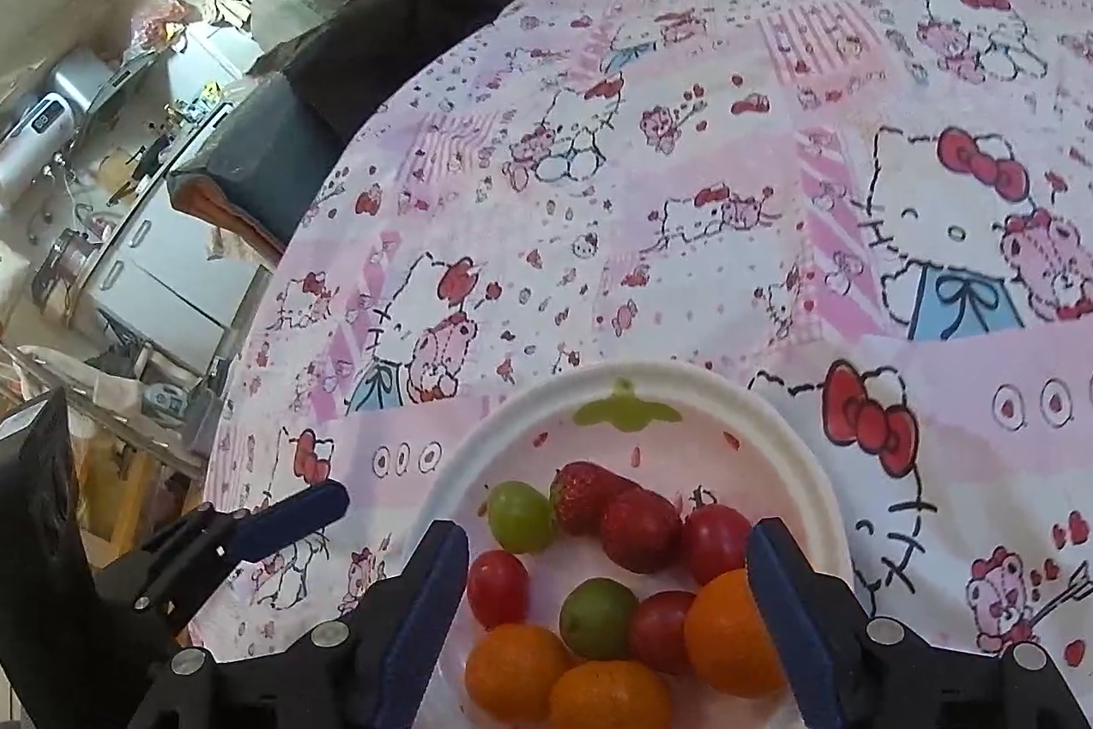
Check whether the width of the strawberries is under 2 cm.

no

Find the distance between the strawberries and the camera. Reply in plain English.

Looks like 19.3 cm.

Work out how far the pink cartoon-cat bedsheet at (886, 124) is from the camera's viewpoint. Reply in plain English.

That's 23.6 cm.

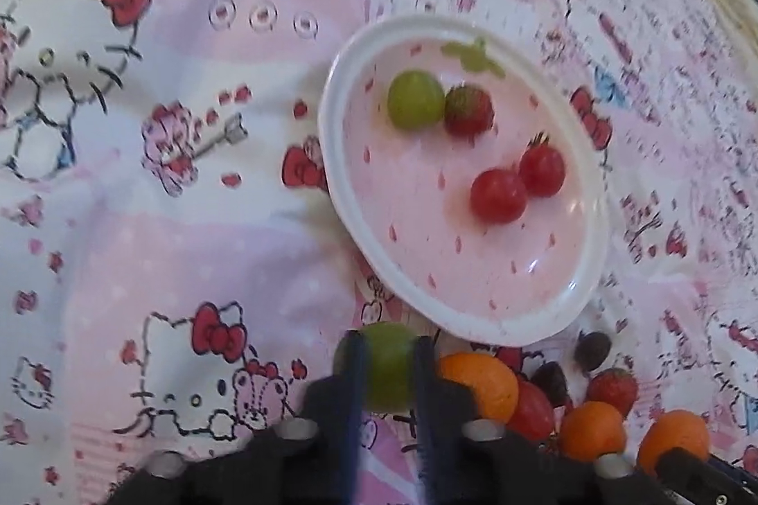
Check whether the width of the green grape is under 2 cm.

no

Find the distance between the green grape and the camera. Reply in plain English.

Looks like 21.4 cm.

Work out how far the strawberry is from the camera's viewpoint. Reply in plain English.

That's 22.7 cm.

